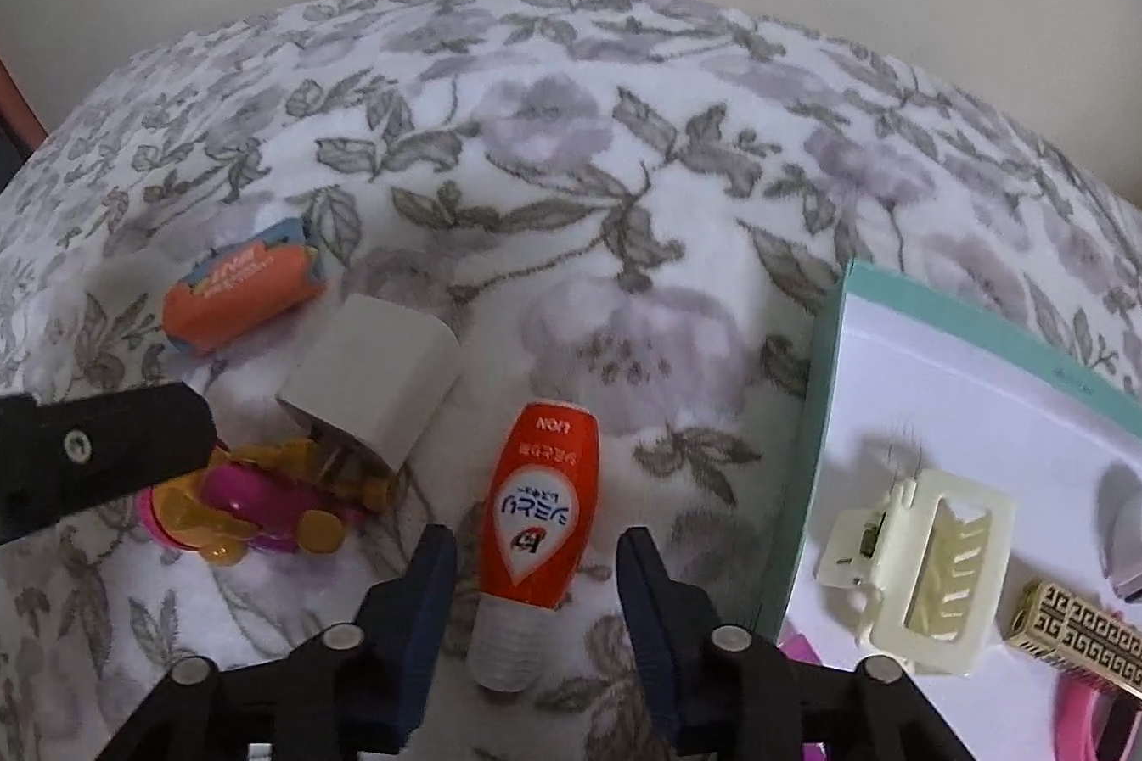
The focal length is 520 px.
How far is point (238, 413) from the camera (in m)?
0.170
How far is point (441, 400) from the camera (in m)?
0.162
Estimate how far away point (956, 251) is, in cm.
16.3
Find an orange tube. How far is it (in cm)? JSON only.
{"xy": [542, 495], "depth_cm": 12.8}
